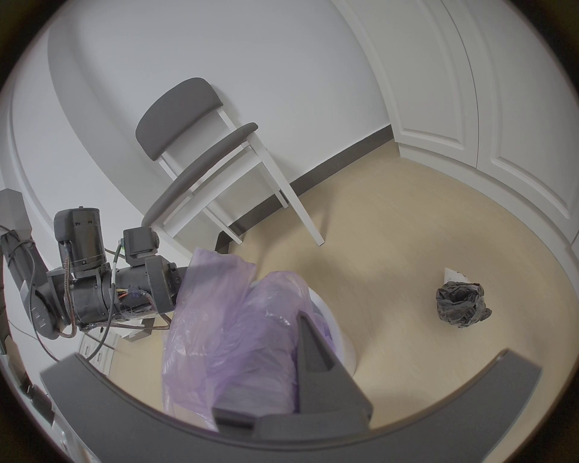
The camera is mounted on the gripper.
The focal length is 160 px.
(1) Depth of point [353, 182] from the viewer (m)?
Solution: 0.695 meters.
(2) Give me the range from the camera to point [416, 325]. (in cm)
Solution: 24.9 centimeters.
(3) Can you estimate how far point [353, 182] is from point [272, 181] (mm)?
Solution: 394 millimeters.
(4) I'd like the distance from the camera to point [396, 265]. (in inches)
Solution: 14.3 inches.
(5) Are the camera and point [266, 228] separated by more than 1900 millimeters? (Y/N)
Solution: N.
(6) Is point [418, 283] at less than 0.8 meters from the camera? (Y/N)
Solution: Y.
